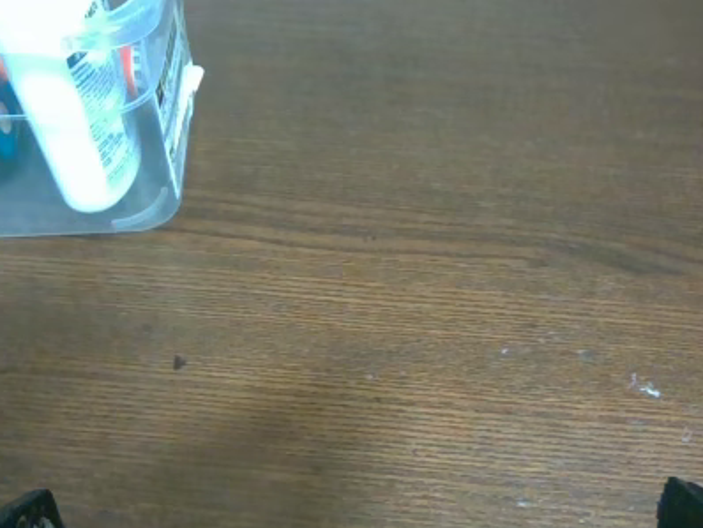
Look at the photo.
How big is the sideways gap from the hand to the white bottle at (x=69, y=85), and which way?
I'd say 0.088m left.
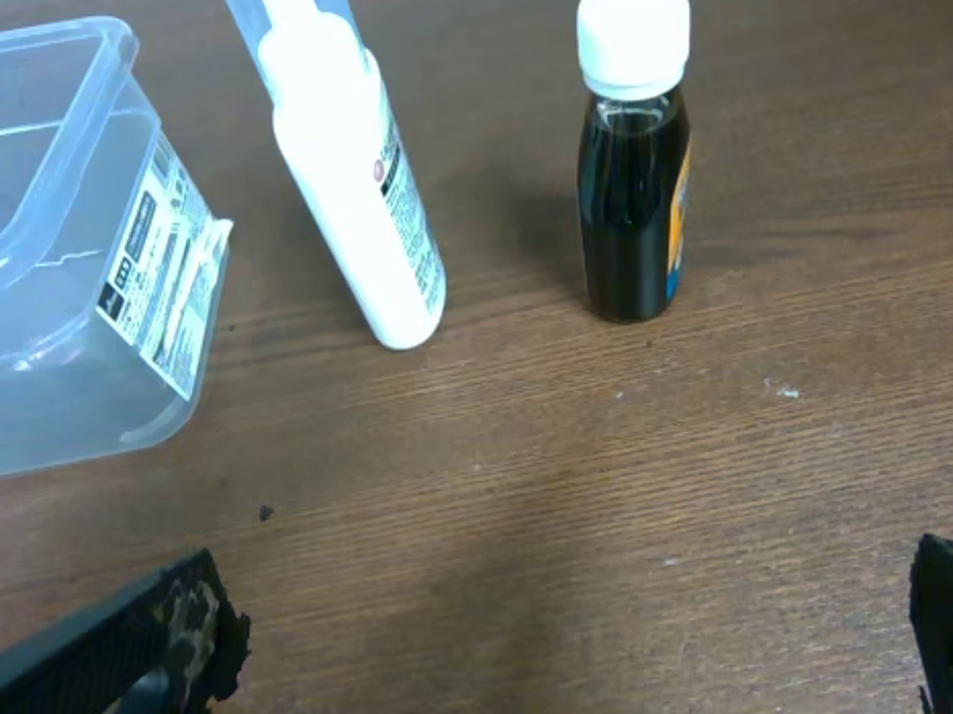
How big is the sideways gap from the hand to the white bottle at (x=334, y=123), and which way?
I'd say 0.058m left.
